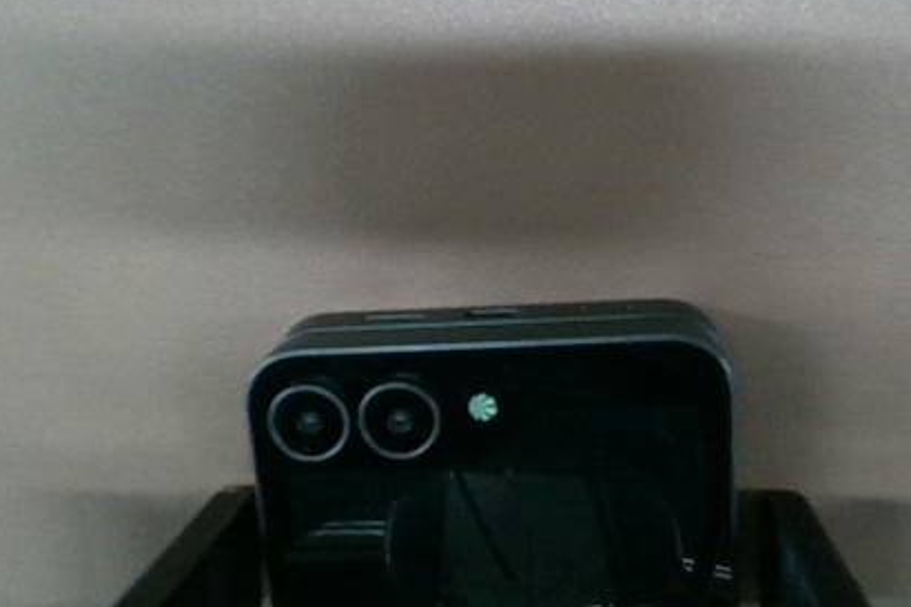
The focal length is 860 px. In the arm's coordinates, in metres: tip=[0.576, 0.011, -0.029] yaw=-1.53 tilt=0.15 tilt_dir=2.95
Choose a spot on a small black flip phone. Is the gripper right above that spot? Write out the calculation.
Small black flip phone: at (497, 539)
Going straight down, the gripper lands at: (509, 515)
Gap right in the picture ≈ 0.002 m
Gap up in the picture ≈ 0.017 m, ignoring height (the point only appears below the landing spot because of the viewpoint)
Picture right, in the arm's axes = (cos(yaw), sin(yaw)) = (cos(-1.53), sin(-1.53)) = (0.041, -0.999)
Picture up, in the arm's axes = (-sin(yaw), cos(yaw)) = (0.999, 0.041)
Move = gap right * picture right + gap up * picture up = 0.002 * (0.041, -0.999) + 0.017 * (0.999, 0.041) = (0.017, -0.001) m
New position = tip + move = (0.576, 0.011) + (0.017, -0.001) = (0.593, 0.010) m
Length of the move = sqrt(0.017^2 + (-0.001)^2) = 0.017 m
Lined up (within 0.02 m)? 0.017 < 0.02, so yes
